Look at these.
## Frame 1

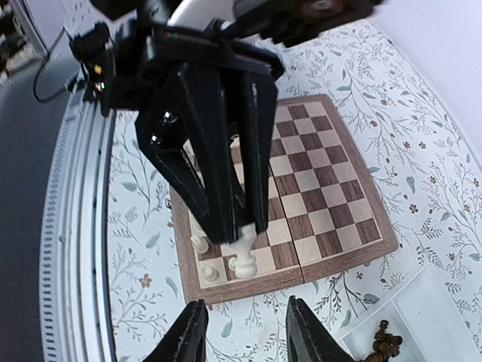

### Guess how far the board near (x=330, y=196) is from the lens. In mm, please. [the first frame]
approximately 333 mm

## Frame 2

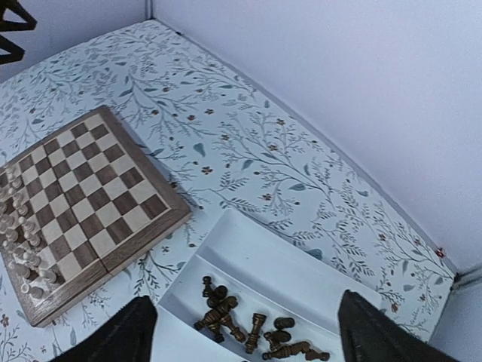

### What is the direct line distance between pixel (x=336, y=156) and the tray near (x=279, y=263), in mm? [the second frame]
approximately 254 mm

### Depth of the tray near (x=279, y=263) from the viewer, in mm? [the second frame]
approximately 349 mm

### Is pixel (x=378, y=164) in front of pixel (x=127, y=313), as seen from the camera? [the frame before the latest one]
nope

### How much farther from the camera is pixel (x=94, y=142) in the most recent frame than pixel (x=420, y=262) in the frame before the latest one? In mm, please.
80 mm

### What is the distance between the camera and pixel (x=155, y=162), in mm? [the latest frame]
approximately 413 mm

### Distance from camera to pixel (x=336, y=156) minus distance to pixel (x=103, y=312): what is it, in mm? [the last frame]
approximately 215 mm

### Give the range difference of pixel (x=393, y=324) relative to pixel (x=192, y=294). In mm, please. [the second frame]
approximately -245 mm

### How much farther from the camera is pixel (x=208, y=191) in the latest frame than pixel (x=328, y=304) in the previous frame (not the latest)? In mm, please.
109 mm

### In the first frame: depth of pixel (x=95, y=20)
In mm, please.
approximately 376 mm

